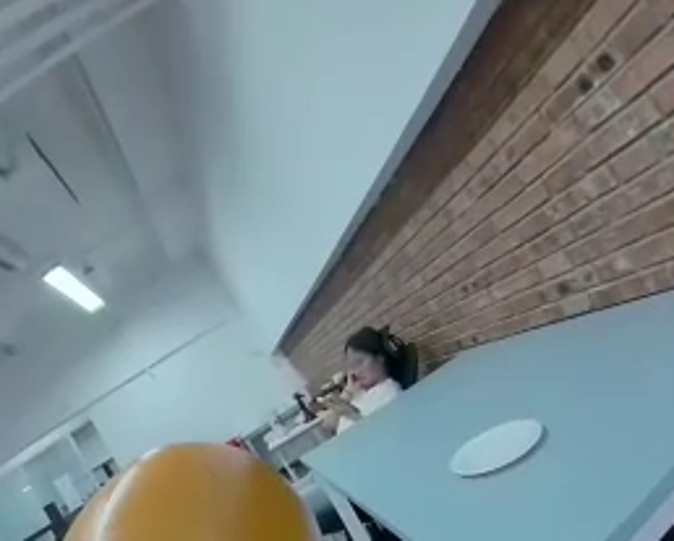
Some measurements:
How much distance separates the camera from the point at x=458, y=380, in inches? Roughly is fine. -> 49 inches
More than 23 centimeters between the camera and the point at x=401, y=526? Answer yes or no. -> Yes
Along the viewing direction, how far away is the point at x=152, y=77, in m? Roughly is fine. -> 2.42 meters
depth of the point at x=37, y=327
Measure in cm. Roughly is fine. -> 399 centimeters
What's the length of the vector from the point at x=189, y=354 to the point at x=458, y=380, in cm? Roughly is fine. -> 395 centimeters
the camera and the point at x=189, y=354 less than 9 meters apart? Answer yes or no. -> Yes
